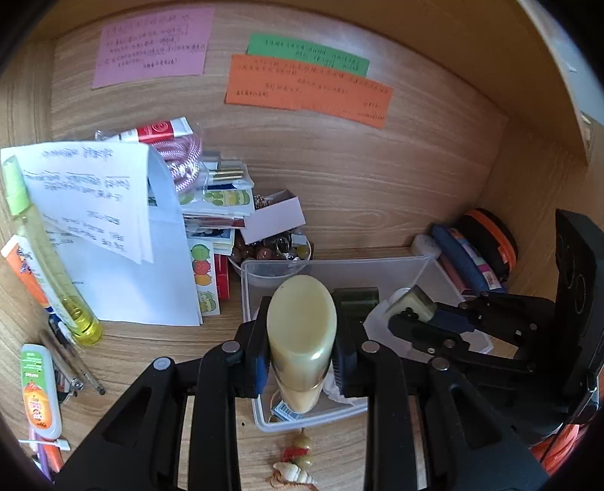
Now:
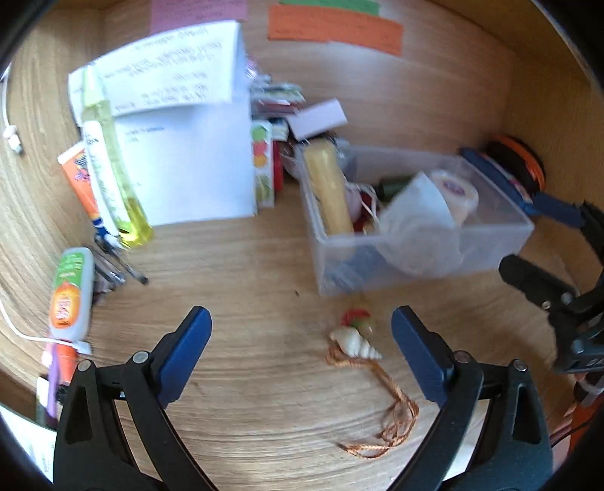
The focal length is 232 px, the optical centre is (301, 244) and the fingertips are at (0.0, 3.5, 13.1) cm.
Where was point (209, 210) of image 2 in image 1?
[154, 316]
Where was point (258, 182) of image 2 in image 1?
[202, 297]
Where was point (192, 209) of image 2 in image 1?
[138, 313]
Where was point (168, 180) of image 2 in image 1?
[109, 286]
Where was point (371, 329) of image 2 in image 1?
[309, 462]
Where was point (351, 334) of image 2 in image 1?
[291, 468]
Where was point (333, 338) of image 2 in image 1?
[276, 468]
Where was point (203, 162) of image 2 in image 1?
[142, 277]
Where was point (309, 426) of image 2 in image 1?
out of view
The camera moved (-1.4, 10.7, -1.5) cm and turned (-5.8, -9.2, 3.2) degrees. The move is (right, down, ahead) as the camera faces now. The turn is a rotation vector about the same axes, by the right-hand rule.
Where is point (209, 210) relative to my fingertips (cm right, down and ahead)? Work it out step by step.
Same point in image 1: (154, 316)
Lens distortion: too large to triangulate
Depth: about 25.9 cm
Right of the camera: about -11.0 cm
Down from the camera: about -4.0 cm
From the fingertips = (right, down, depth) - fingertips = (-11.0, -4.0, 25.9) - (0.0, 3.5, 13.1) = (-11.0, -7.5, 12.8) cm
Between the fingers? no
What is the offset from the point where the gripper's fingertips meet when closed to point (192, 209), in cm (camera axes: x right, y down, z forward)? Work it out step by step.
Same point in image 1: (138, 313)
Lens distortion: too large to triangulate
Depth: about 25.4 cm
Right of the camera: about -13.1 cm
Down from the camera: about -4.2 cm
From the fingertips = (right, down, depth) - fingertips = (-13.1, -4.2, 25.4) - (0.0, 3.5, 13.1) = (-13.1, -7.7, 12.3) cm
Between the fingers? no
